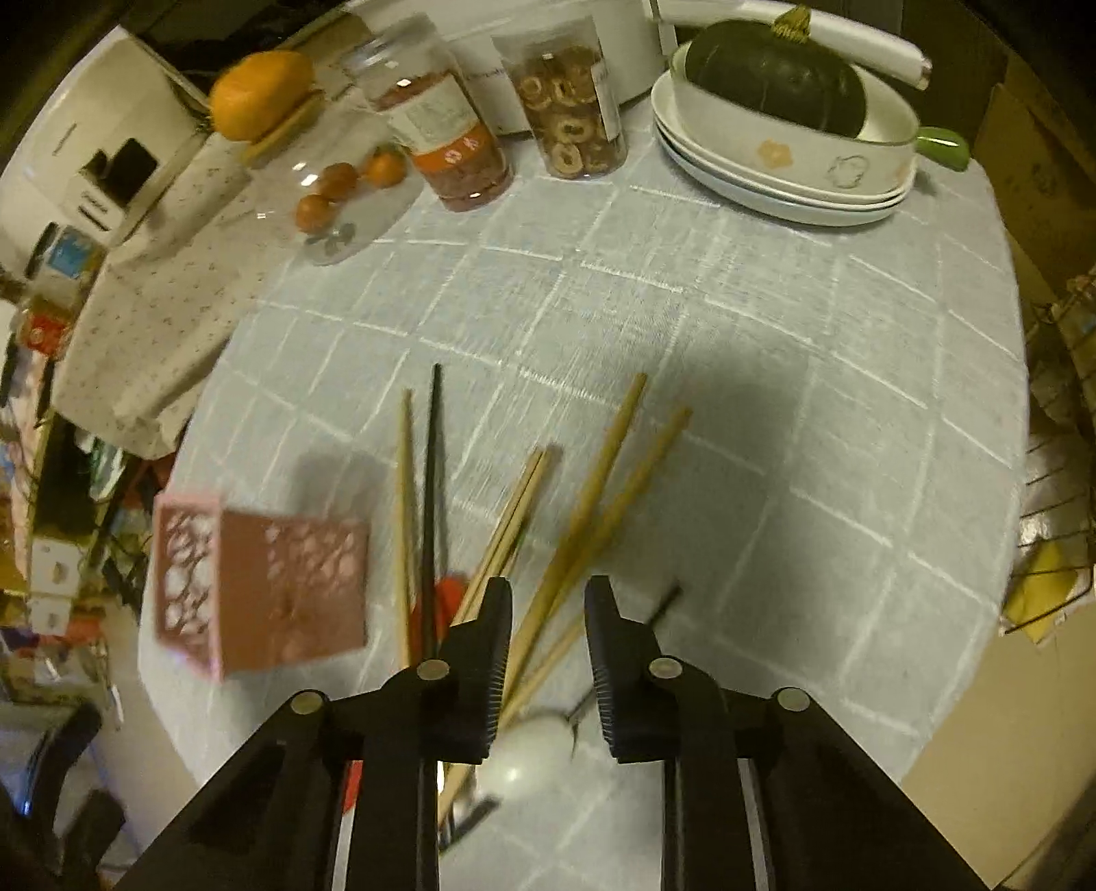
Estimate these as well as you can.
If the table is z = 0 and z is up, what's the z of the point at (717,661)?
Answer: It's 0 centimetres up.
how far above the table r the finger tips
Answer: The drop is 5 centimetres.
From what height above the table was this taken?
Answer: It's 18 centimetres up.
